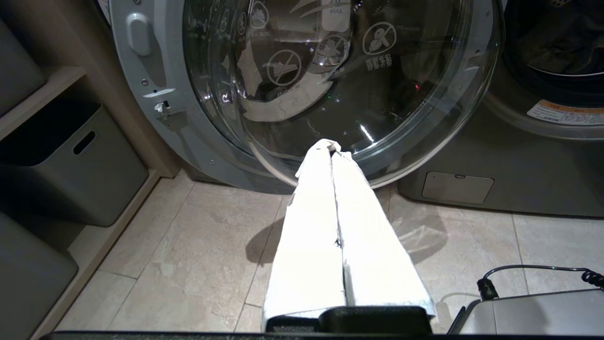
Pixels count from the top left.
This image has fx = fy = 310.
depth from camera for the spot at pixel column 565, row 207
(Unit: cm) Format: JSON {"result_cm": 77.9}
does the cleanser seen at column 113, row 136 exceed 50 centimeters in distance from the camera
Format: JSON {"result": null}
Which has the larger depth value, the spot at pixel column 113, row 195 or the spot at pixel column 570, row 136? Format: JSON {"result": "spot at pixel column 113, row 195"}
